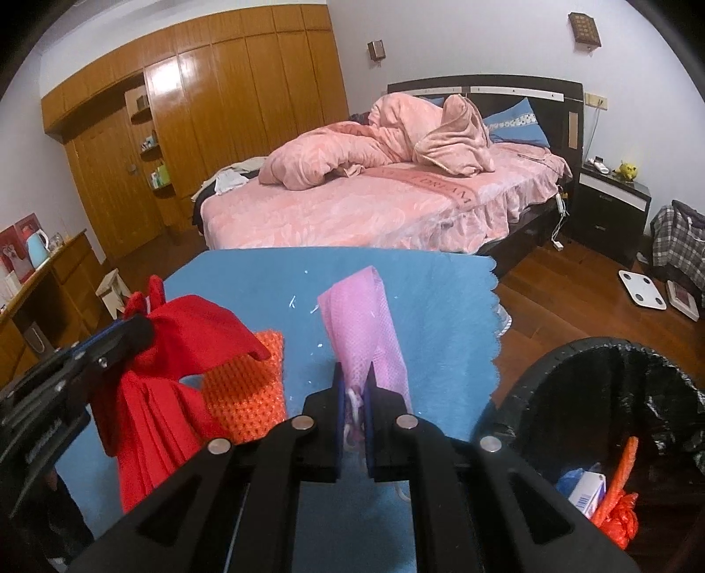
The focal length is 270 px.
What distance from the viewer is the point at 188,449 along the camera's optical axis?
0.093m

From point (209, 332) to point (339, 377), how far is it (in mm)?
88

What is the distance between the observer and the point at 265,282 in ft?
1.271

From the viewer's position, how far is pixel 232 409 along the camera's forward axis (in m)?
0.201

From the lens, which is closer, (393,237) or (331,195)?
(393,237)

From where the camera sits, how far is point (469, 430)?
0.177 meters

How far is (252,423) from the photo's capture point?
192 mm

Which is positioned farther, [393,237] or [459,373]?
[393,237]

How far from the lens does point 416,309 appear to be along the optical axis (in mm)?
293

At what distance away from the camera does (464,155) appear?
0.828m

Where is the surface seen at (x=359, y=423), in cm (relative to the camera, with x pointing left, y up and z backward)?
(-0.3, -4.9, -10.0)

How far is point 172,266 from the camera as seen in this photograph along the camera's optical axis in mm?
1967

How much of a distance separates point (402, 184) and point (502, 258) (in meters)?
0.522

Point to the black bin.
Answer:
(617, 396)

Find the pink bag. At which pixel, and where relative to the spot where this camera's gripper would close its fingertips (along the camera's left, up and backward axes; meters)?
(361, 326), offset (-0.003, 0.025, 0.011)

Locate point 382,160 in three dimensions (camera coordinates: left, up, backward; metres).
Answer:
(-0.131, 0.617, -1.074)

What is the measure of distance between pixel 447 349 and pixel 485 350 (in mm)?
39

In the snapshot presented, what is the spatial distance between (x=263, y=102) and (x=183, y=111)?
931 millimetres

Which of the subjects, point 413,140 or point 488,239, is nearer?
point 488,239
